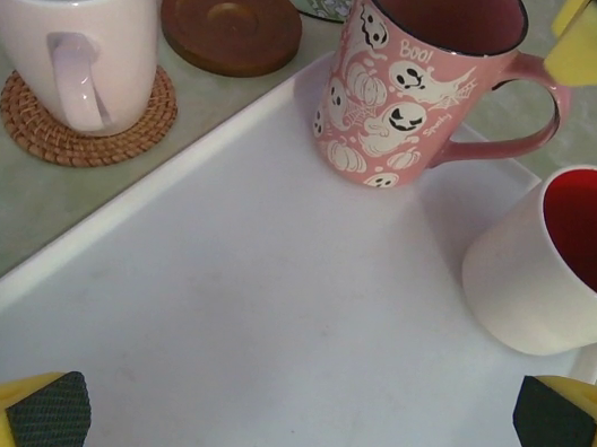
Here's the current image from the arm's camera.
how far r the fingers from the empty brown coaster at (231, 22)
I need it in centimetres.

Estimated at 32.4 centimetres.

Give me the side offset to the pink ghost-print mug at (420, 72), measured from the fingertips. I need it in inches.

Looks like 2.2 inches to the right.

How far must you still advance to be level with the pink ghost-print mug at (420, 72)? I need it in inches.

Looks like 6.0 inches.

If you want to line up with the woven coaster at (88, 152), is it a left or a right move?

Left!

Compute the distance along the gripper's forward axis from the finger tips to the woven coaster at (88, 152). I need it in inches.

About 7.4 inches along the axis.

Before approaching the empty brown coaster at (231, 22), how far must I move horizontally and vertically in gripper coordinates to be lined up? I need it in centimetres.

Move 5.8 centimetres to the left and 4.6 centimetres up.

